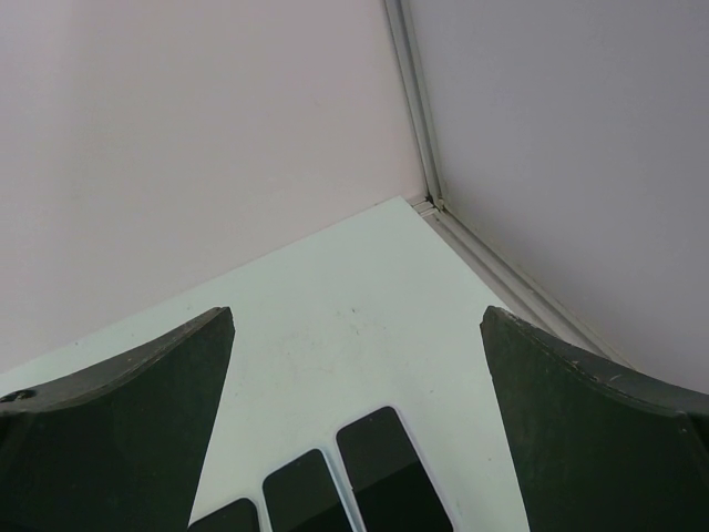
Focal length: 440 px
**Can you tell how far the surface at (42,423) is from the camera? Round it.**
6cm

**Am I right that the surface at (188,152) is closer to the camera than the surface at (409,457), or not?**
no

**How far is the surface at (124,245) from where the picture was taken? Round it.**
69cm

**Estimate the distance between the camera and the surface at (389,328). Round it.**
56cm

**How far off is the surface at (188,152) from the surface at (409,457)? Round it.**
52cm

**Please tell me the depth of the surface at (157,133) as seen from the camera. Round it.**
62cm

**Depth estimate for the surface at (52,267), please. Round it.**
67cm

